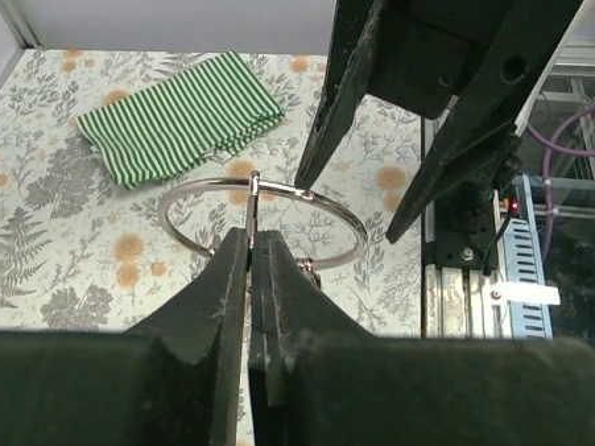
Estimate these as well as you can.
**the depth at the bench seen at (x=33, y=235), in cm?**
Approx. 69.7 cm.

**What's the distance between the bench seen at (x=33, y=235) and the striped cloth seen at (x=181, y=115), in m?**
Approx. 0.270 m.

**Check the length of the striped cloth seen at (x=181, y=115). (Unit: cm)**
Approx. 26.2 cm.

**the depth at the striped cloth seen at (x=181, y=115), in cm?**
Approx. 78.0 cm.

